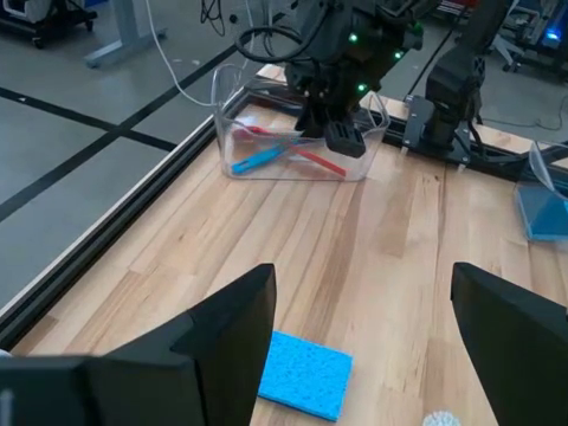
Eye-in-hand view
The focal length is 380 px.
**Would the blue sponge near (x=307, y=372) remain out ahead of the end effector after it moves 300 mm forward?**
nope

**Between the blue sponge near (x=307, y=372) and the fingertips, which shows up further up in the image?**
The fingertips are further up in the image.

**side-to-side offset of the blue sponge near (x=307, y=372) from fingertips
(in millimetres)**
About 35 mm to the left.

